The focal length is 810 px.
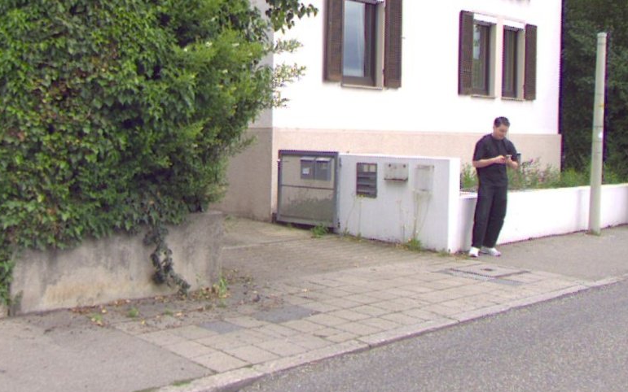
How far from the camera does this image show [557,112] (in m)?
20.3

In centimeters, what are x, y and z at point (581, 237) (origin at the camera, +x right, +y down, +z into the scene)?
(374, 55, 1285)

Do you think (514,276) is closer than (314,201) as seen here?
Yes

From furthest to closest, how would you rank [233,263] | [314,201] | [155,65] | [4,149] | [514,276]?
[314,201] > [514,276] > [233,263] > [155,65] > [4,149]

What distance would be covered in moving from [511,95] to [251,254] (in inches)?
409

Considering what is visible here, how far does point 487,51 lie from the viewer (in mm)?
17501

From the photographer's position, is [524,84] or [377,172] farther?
[524,84]

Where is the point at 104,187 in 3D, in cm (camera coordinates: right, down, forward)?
(-168, -5, 638)

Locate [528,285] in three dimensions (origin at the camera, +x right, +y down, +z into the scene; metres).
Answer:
(2.09, 0.86, 8.95)

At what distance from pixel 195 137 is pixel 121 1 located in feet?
4.36

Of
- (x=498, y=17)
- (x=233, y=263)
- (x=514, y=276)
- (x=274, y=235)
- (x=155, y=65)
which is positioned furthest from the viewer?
(x=498, y=17)

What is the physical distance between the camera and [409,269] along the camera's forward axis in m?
9.40

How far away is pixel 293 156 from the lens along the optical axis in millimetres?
12462

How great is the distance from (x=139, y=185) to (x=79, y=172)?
774 millimetres

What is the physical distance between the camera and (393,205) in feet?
37.7

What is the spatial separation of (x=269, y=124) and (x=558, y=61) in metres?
9.83

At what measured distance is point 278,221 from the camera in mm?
12610

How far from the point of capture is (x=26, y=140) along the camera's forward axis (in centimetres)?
590

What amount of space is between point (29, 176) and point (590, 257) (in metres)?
7.68

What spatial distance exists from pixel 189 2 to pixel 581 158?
1695 centimetres

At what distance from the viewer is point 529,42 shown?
62.6 ft

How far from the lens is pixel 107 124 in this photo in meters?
6.23

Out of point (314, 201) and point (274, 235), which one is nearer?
point (274, 235)
